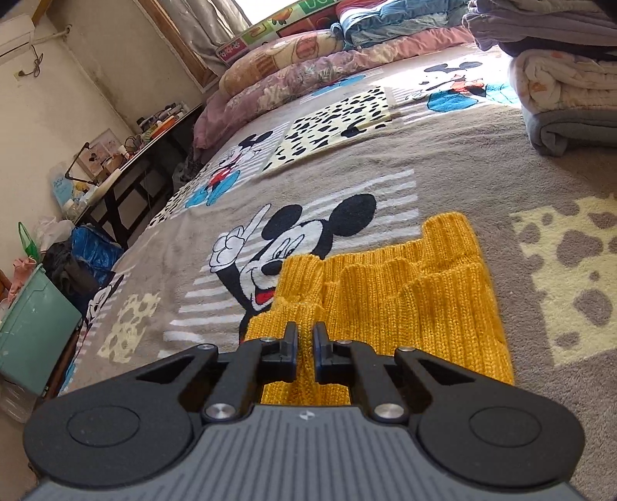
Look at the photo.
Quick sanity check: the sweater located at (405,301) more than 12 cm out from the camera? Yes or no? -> Yes
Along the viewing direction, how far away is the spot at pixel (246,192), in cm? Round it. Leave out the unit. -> 51
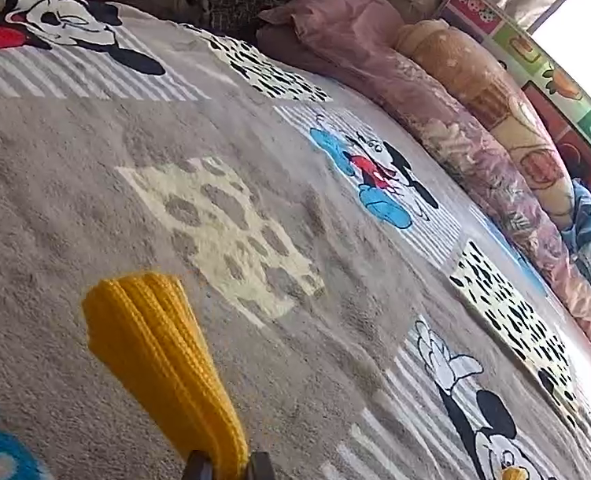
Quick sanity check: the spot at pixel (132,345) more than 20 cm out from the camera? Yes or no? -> No
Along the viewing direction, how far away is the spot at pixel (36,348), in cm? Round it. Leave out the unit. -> 22
